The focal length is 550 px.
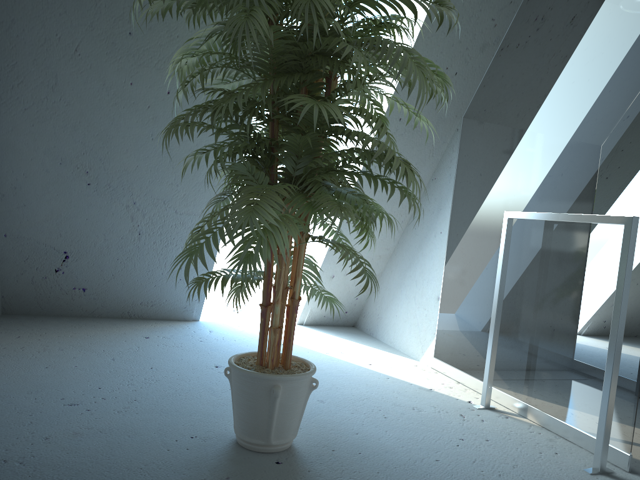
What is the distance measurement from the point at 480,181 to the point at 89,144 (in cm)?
190

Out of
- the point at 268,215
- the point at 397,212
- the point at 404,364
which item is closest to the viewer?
the point at 268,215

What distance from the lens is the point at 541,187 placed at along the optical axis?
7.80 feet

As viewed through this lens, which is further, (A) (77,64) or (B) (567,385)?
(A) (77,64)

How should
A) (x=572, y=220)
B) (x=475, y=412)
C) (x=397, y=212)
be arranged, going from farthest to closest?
(x=397, y=212), (x=475, y=412), (x=572, y=220)

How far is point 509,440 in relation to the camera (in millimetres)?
2053

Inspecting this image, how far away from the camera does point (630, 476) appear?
6.07ft

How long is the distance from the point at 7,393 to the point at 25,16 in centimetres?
144

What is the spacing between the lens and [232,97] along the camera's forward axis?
5.04ft

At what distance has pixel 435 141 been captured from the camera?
9.97 ft

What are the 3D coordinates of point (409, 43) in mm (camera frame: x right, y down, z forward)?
(432, -947, 2671)

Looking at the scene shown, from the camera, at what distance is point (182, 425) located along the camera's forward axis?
1859 mm

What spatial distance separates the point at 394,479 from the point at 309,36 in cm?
130

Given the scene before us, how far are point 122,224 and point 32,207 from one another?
0.43 meters

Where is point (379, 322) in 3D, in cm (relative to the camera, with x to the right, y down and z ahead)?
(39, 54, 363)

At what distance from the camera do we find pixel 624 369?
1932 millimetres

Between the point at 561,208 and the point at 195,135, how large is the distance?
5.54 ft

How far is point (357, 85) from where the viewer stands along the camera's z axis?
1545 millimetres

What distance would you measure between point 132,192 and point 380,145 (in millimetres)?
1782

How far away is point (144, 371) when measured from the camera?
2394mm

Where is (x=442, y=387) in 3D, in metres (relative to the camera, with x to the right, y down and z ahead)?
(0.59, 0.71, 2.67)

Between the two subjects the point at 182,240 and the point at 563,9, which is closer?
the point at 563,9

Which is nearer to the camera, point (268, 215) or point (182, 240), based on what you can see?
point (268, 215)
